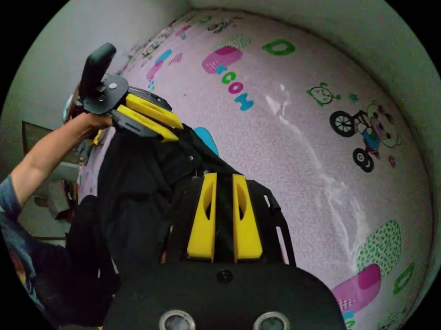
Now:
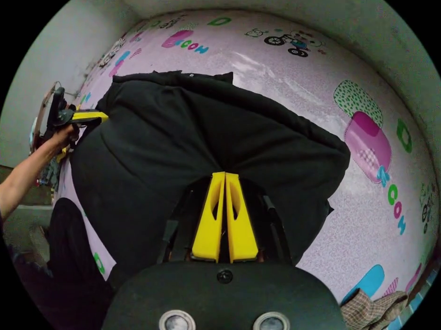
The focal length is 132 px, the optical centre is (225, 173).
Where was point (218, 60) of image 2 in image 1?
[259, 138]
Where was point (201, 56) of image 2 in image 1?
[241, 115]
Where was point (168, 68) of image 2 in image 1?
[199, 115]
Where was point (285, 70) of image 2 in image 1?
[331, 194]
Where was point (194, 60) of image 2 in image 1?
[231, 118]
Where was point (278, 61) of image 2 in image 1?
[330, 174]
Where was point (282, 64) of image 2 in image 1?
[334, 181]
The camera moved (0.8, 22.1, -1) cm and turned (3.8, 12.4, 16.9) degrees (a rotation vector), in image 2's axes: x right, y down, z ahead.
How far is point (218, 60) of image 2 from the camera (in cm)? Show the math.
In image 1: (259, 138)
Lens distortion: too large to triangulate
Depth ≈ 25.7 cm
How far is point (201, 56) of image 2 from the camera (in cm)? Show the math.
In image 1: (241, 115)
Lens distortion: too large to triangulate
Depth ≈ 27.3 cm
